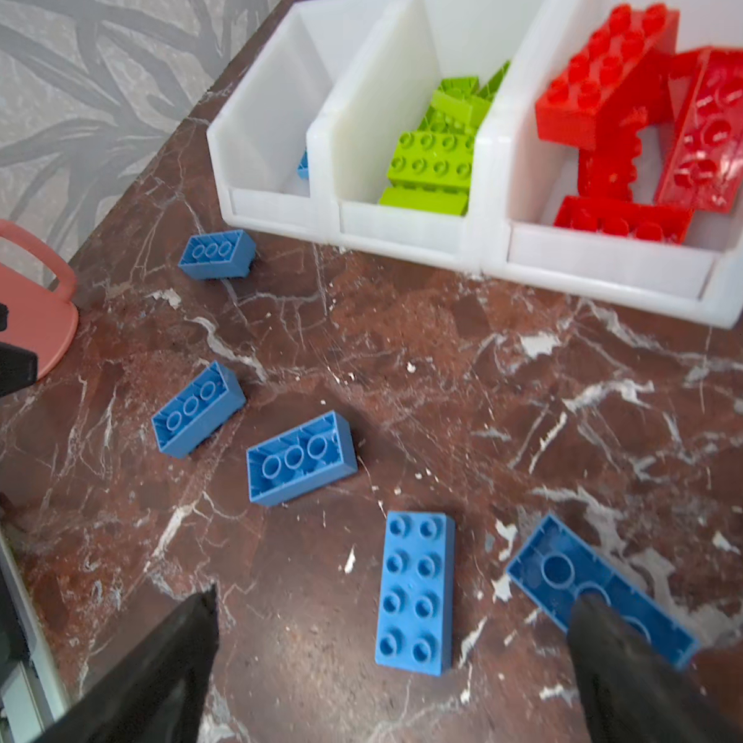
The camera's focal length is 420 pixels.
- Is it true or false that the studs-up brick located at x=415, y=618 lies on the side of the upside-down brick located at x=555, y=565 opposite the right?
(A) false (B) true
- B
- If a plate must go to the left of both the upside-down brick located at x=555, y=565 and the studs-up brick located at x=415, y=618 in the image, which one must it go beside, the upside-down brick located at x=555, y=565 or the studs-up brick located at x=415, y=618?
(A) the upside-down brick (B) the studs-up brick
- B
